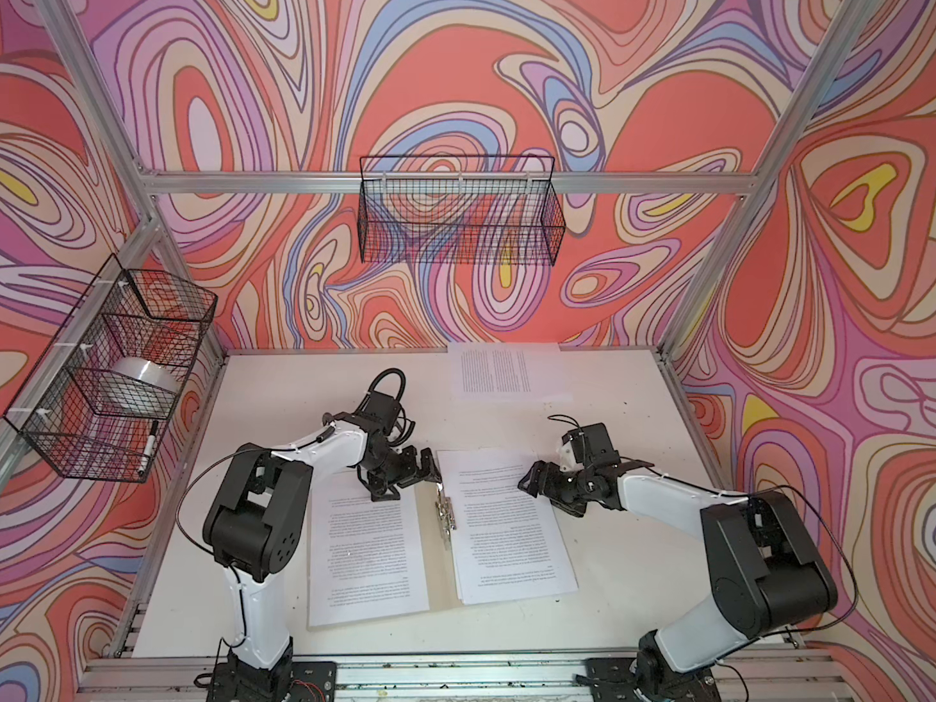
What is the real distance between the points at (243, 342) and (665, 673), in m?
1.14
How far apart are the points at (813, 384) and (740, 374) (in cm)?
19.2
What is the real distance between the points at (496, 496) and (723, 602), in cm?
50.1
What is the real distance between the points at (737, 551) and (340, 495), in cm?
69.8
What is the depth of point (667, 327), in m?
1.24
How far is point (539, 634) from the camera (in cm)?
81.4
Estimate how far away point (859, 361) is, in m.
0.72
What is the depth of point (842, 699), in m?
0.75
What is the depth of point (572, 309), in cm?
118.8
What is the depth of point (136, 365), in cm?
74.8
